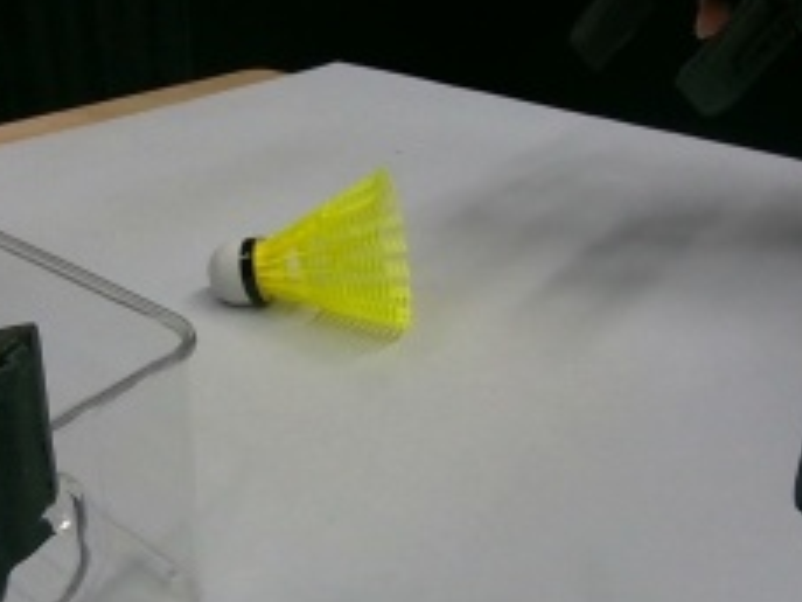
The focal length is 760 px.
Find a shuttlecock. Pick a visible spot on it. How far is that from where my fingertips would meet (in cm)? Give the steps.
Where the fingertips would meet: at (418, 380), depth ≈ 11.4 cm
Shuttlecock: at (330, 267), depth ≈ 29.9 cm
Ahead = object depth - fingertip depth = 29.9 - 11.4 = 18.5 cm
Right of the fingertips ≈ -1.9 cm
Down from the fingertips ≈ -3.2 cm
Total distance = sqrt(ahead^2 + right^2 + down^2) = sqrt(18.5^2 + (-1.9)^2 + (-3.2)^2) = 18.9 cm
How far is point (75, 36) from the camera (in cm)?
167.8
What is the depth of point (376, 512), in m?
0.224
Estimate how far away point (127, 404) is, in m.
0.139
